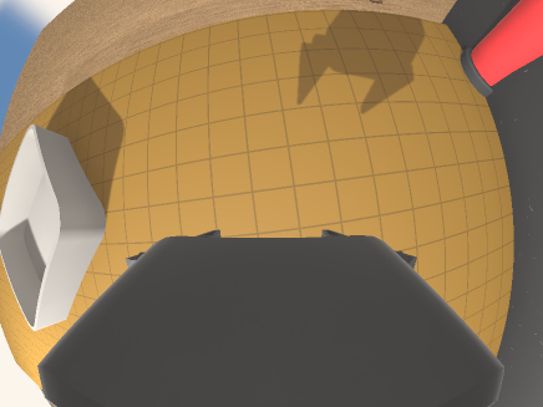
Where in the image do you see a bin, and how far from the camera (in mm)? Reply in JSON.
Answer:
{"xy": [71, 233], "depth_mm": 163}

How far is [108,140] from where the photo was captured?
223 mm

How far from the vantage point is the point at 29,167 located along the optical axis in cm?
20.0

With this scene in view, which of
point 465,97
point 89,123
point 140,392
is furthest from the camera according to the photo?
point 89,123

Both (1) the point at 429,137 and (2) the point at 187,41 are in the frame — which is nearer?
(1) the point at 429,137

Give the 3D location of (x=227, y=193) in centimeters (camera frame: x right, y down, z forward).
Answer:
(-4.2, -0.9, 20.4)

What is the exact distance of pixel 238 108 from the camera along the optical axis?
0.683ft

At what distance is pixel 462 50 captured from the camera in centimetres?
18.5

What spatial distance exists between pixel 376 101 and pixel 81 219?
344mm

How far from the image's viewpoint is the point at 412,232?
18.6cm

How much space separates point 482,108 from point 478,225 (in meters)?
0.16

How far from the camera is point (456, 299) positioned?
6.87 inches

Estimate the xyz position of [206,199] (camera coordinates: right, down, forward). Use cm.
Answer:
(-6.3, -0.3, 20.6)

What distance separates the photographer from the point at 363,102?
0.20m

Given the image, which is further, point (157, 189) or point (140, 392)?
point (157, 189)

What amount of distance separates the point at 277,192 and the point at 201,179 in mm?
76

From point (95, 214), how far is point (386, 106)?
349mm

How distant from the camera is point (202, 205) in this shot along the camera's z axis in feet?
0.68
